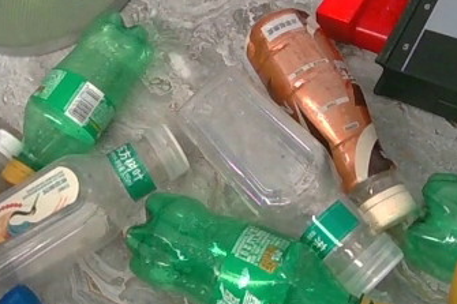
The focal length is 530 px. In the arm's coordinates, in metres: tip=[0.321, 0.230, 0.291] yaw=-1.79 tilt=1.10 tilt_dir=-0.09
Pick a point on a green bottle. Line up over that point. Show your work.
Green bottle: pixel (250, 281)
Where the gripper would land: below the image
Error right in the image ~ -0.017 m
Error up in the image ~ 0.063 m
Image right, in the arm's axes = (cos(yaw), sin(yaw)) = (cos(-1.79), sin(-1.79)) = (-0.217, -0.976)
Image up, in the arm's axes = (-sin(yaw), cos(yaw)) = (0.976, -0.217)
Move = error right * image right + error up * image up = -0.017 * (-0.217, -0.976) + 0.063 * (0.976, -0.217) = (0.065, 0.003) m
New position = tip + move = (0.321, 0.230) + (0.065, 0.003) = (0.386, 0.233) m
Length of the move = sqrt(0.065**2 + 0.003**2) = 0.065 m
Lined up already (within 0.02 m)? 0.065 >= 0.02, so no
